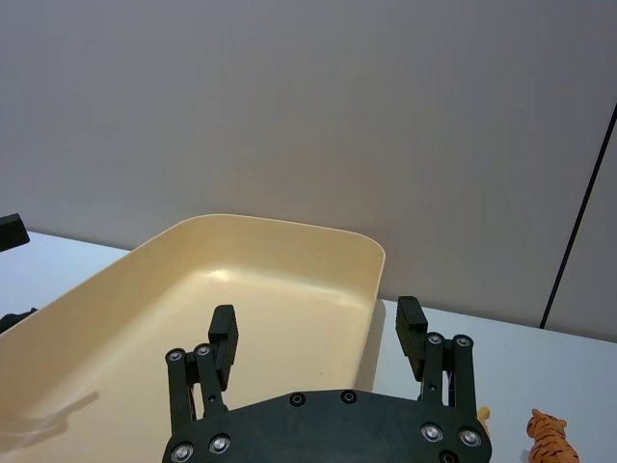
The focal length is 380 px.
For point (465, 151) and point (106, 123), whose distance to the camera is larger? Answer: point (106, 123)
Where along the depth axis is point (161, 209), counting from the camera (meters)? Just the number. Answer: 0.500
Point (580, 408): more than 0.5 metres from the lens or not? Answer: no
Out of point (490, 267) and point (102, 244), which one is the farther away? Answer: point (102, 244)
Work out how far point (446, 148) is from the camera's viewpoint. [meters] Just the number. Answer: 0.356
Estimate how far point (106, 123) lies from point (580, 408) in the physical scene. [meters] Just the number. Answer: 0.575
